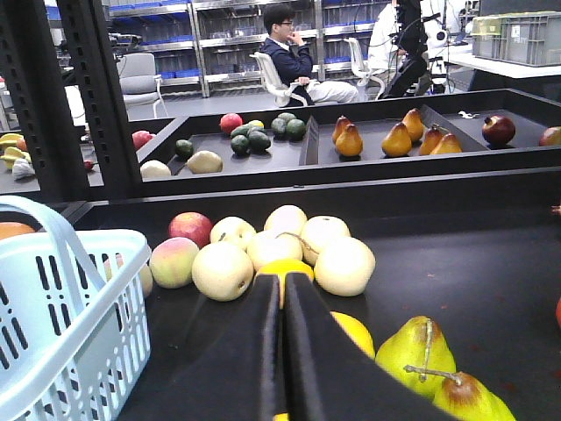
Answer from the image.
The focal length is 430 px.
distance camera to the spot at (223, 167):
119.8 centimeters
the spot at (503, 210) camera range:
80.0 centimeters
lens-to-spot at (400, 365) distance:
39.6 centimeters
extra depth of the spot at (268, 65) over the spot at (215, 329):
254.5 centimeters
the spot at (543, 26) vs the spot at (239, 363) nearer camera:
the spot at (239, 363)
